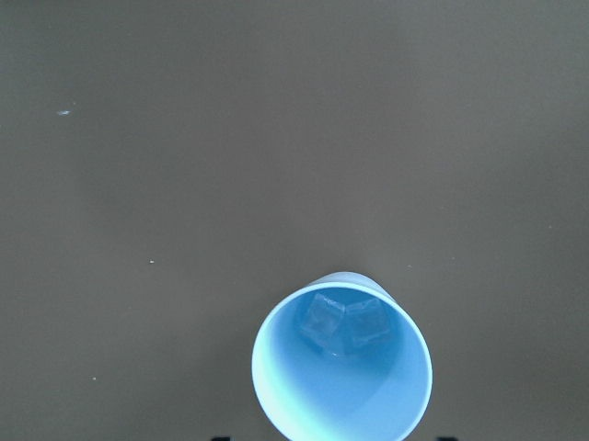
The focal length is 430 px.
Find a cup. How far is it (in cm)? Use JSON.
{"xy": [351, 397], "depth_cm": 22.7}
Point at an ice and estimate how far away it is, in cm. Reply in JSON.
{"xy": [337, 323], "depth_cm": 26.3}
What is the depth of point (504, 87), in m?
0.24
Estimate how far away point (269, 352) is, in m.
0.21
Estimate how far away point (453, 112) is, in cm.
24.7
